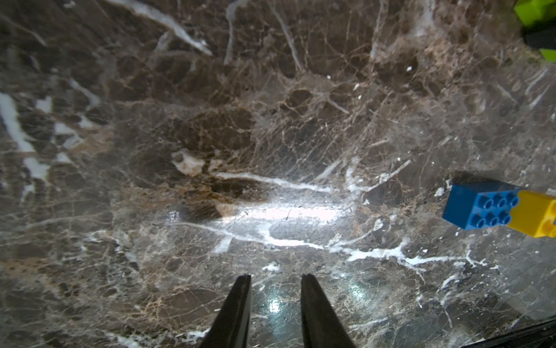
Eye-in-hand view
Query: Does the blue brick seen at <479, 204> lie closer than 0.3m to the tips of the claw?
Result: yes
